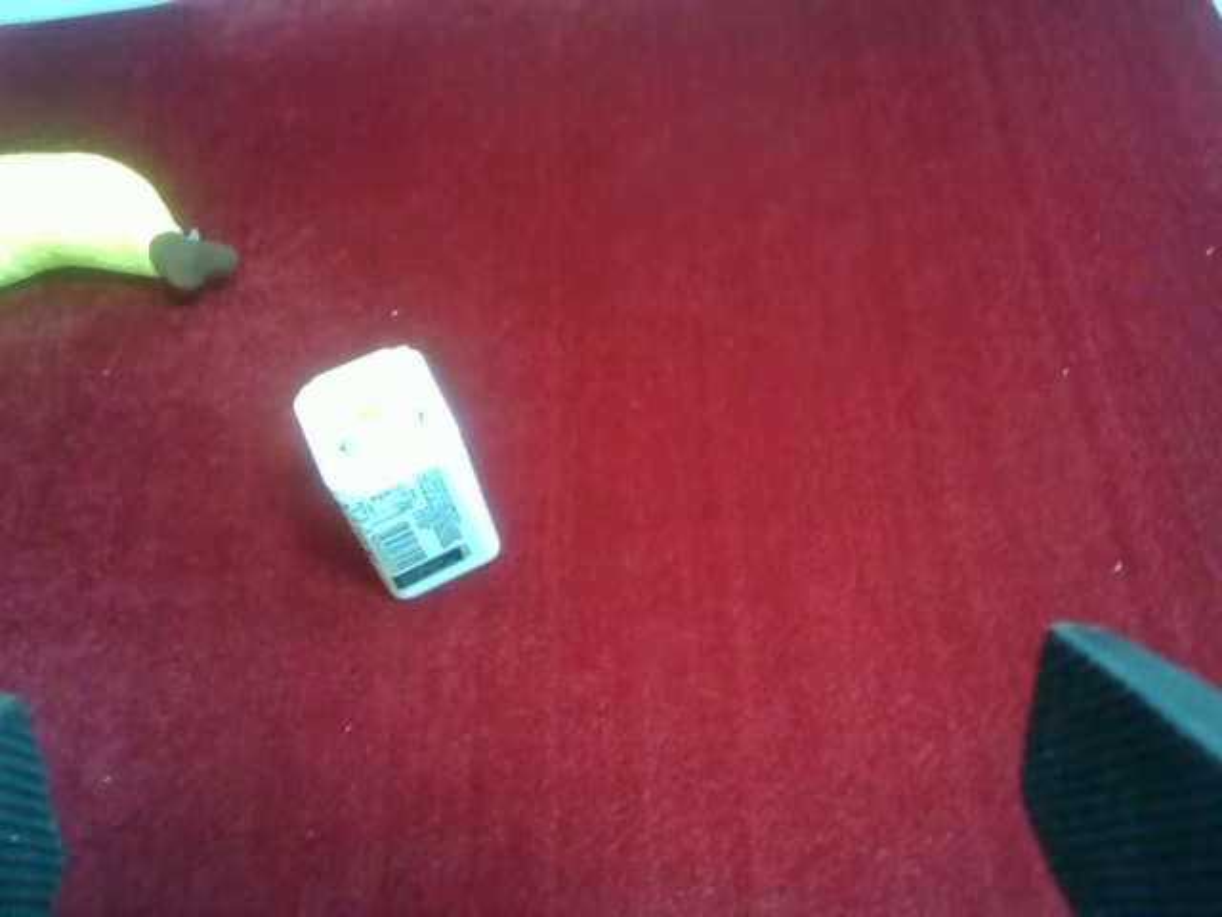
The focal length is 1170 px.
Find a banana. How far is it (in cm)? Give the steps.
Location: (73, 209)
Opposite edges: (117, 272), (120, 163)
Span in pixels = √((120 − 117)² + (272 − 163)²) = 109 px
Real span ≈ 4.6 cm
Depth = focal length × real span / span in pixels = 1170 × 4.6 / 109 = 49.4 cm
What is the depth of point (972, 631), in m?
0.38
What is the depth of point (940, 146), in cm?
50.6
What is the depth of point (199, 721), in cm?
38.8
